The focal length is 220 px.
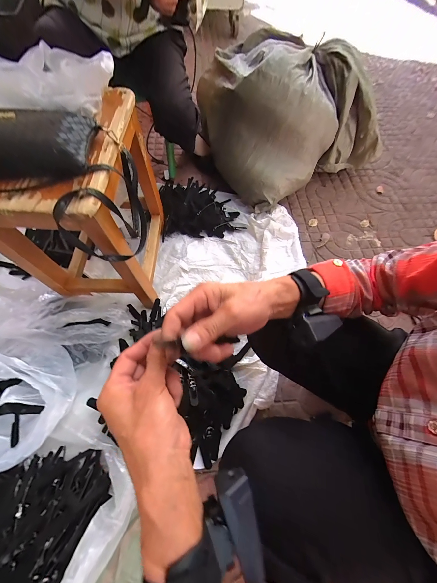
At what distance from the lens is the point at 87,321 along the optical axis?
502 mm

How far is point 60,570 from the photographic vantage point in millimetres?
353

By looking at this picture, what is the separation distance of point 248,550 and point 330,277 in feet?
0.91

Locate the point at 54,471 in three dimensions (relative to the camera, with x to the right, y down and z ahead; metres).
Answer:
(-0.325, 0.355, 0.430)

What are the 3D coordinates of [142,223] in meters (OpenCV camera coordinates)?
(-0.150, -0.135, 0.429)

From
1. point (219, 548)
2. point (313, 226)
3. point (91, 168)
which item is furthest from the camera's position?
point (313, 226)

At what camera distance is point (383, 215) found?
0.88 m

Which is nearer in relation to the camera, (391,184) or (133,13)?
(133,13)

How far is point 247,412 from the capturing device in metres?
0.50

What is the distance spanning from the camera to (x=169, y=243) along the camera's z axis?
72.5cm

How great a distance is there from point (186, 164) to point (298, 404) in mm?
942

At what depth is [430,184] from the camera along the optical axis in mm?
1004

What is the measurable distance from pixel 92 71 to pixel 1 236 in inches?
11.93

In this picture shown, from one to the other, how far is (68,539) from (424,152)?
1857mm

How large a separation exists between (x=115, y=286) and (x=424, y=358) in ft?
1.84

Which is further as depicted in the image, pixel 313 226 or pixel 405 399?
pixel 313 226

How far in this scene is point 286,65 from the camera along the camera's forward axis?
0.62 metres

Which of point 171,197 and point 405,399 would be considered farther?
point 171,197

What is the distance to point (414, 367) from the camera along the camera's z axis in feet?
0.74

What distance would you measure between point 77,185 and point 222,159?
1.970 ft

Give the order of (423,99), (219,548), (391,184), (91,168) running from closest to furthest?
(219,548) → (91,168) → (391,184) → (423,99)

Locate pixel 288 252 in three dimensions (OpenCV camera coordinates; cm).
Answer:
(23.6, -13.2, 73.1)

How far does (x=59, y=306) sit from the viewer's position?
528 mm
